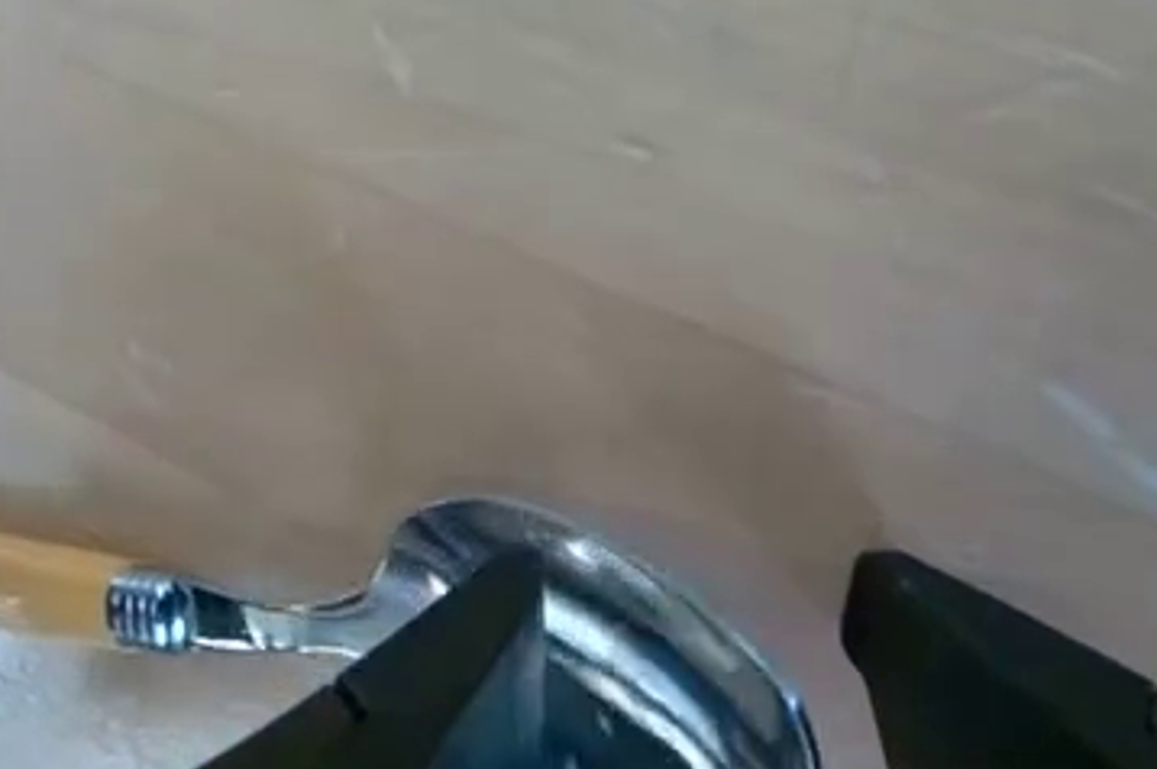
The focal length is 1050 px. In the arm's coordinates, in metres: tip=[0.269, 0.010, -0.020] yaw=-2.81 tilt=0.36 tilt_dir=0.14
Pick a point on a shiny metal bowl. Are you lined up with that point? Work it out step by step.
Shiny metal bowl: pixel (628, 702)
Spot straight below the gripper: (723, 597)
Offset right in the image ≈ -0.009 m
Offset up in the image ≈ -0.010 m
Image right, in the arm's axes = (cos(yaw), sin(yaw)) = (cos(-2.81), sin(-2.81)) = (-0.946, -0.326)
Image up, in the arm's axes = (-sin(yaw), cos(yaw)) = (0.326, -0.946)
Move = offset right * image right + offset up * image up = -0.009 * (-0.946, -0.326) + (-0.010) * (0.326, -0.946) = (0.005, 0.012) m
New position = tip + move = (0.269, 0.010) + (0.005, 0.012) = (0.274, 0.022) m
Distance to move = sqrt(0.005^2 + 0.012^2) = 0.013 m
Lined up (within 0.02 m)? 0.013 < 0.02, so yes
